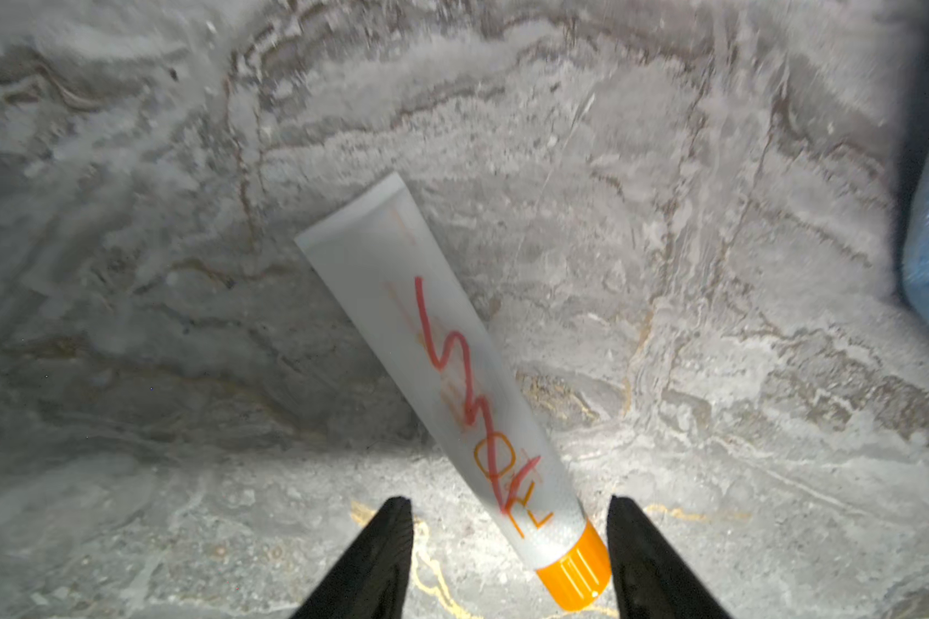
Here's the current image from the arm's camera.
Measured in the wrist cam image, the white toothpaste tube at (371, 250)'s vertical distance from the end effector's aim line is 0.04 metres up.
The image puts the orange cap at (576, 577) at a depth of 0.14 metres.
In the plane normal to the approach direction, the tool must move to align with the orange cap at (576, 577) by 0.02 metres right and 0.06 metres down.
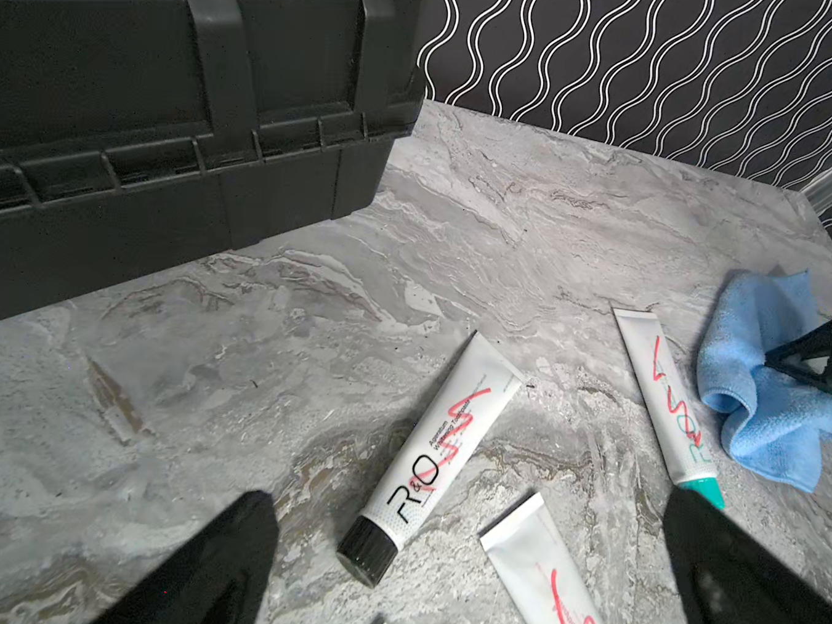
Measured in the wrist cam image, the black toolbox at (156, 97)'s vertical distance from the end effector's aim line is 0.08 metres up.
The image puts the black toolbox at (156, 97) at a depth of 0.16 metres.
